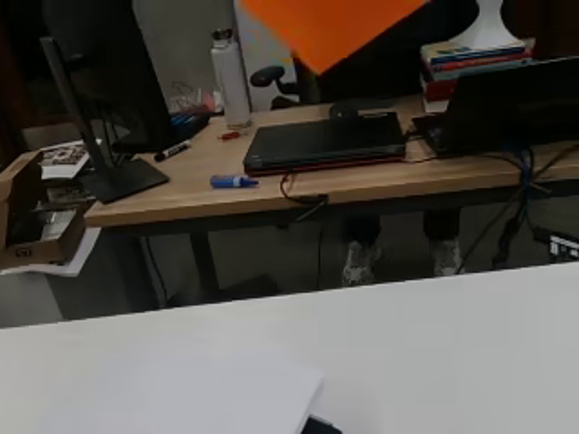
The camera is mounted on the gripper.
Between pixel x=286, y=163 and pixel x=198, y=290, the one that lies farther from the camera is pixel x=198, y=290.
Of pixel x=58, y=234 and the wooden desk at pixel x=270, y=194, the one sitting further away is pixel x=58, y=234.
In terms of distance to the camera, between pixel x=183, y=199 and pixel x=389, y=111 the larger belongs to pixel x=389, y=111.
